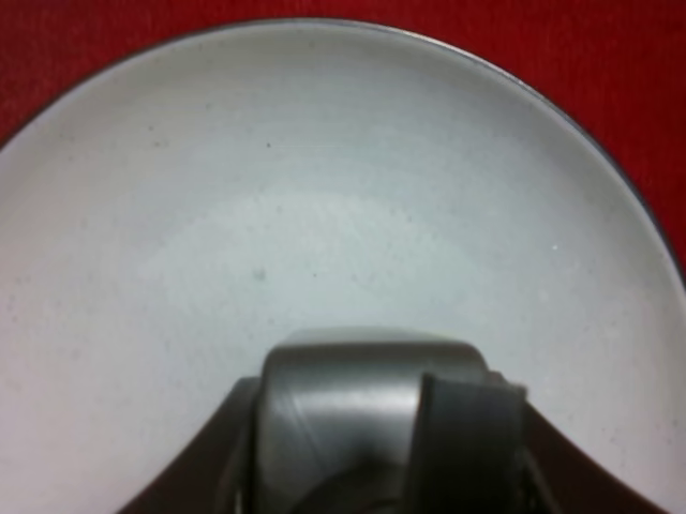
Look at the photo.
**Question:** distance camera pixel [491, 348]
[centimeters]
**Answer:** About 19.3 centimetres.

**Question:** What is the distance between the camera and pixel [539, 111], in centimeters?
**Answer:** About 18.1 centimetres.

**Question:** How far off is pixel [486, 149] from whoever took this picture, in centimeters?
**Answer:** About 18.6 centimetres.

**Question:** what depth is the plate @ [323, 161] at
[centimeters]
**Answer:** About 18.9 centimetres.

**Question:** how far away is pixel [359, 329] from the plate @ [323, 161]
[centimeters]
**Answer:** About 5.0 centimetres.

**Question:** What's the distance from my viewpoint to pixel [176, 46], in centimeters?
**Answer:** About 16.9 centimetres.

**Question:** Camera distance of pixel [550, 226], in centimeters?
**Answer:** About 18.7 centimetres.

